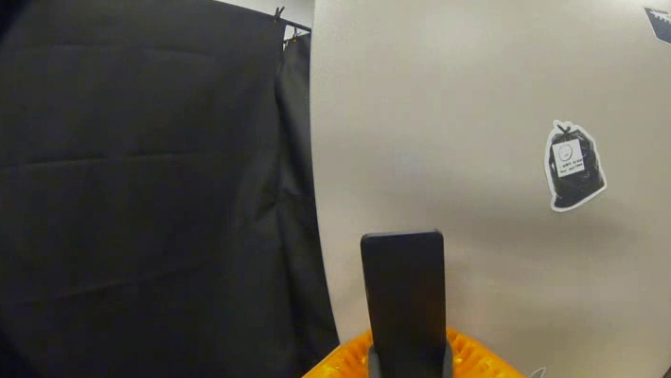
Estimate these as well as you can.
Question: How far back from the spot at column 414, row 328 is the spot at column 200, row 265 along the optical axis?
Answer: 0.781 m

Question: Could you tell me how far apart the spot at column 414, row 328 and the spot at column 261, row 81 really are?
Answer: 1.212 m

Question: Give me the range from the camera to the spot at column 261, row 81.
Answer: 1.145 m

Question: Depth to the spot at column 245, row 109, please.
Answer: 1.091 m

